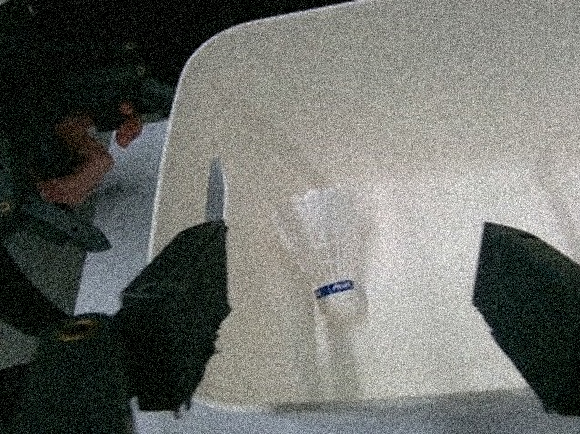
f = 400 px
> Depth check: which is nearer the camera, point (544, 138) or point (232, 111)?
point (232, 111)
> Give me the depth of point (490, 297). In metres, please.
0.092
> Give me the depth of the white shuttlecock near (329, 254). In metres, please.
0.241
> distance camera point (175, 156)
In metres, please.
0.167
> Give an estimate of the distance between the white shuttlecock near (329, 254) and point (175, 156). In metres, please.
0.114
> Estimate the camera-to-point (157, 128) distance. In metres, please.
0.388
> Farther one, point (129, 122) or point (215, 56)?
point (129, 122)
